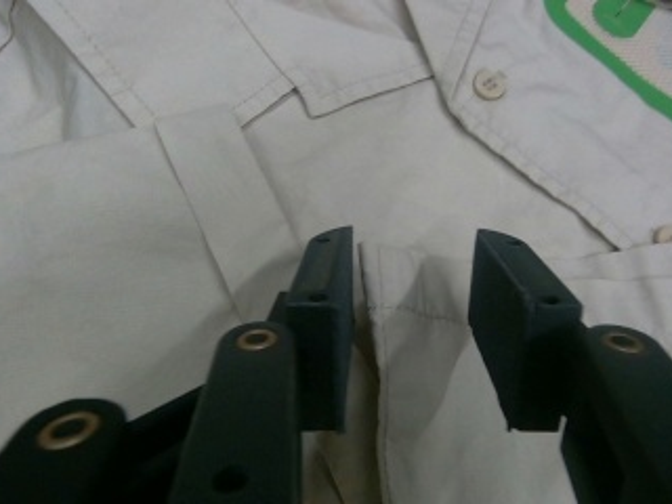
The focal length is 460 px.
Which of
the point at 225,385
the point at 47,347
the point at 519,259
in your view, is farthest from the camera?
the point at 47,347

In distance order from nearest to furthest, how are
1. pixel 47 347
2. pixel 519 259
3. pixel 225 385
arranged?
pixel 225 385
pixel 519 259
pixel 47 347

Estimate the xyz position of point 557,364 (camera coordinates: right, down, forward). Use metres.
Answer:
(0.036, 0.018, 0.072)

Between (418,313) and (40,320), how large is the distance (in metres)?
0.09

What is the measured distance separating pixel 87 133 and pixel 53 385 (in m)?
0.06

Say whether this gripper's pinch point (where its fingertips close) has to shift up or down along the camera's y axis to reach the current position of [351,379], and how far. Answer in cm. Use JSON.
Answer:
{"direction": "down", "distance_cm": 2.0}

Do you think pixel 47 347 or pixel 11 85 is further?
pixel 11 85

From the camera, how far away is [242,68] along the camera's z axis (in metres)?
0.14

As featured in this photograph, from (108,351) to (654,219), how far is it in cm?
15.7

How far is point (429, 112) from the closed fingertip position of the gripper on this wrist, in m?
0.06

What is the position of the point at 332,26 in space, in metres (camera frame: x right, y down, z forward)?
(-0.001, -0.074, 0.149)

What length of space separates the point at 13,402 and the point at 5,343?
0.01 meters

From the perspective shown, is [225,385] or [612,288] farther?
[612,288]

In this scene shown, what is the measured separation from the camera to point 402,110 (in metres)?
0.14

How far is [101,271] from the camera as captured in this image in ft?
0.37

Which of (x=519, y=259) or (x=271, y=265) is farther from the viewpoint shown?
(x=271, y=265)

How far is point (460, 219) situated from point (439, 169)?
0.056 feet

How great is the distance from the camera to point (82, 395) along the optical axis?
10.4 centimetres

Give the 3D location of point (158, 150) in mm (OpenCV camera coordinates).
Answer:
(-46, -27, 123)

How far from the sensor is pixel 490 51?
0.497 feet

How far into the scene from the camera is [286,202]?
128 millimetres

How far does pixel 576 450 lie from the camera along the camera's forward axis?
0.215 ft

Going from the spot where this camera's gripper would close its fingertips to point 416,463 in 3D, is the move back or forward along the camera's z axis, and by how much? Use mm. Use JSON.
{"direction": "back", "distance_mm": 21}

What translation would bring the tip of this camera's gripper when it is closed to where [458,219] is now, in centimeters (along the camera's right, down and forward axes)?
(1.7, -1.7, 1.9)

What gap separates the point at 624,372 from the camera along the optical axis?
0.193ft

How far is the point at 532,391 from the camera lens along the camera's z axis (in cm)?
7.4

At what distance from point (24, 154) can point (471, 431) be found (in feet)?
0.41
